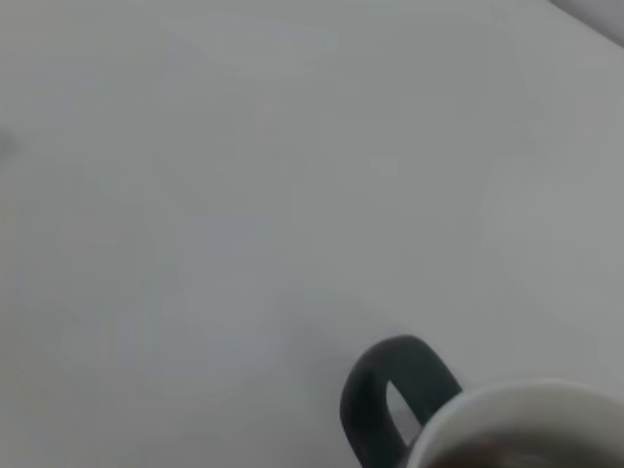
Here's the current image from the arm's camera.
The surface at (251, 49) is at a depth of 47.1 cm.
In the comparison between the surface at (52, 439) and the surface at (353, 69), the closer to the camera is the surface at (52, 439).
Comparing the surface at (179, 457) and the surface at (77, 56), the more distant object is the surface at (77, 56).
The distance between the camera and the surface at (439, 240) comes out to 41.3 cm.
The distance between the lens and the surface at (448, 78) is 47.2 cm.
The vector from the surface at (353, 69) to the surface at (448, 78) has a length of 4.0 cm.
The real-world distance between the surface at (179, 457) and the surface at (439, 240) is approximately 12.8 cm.
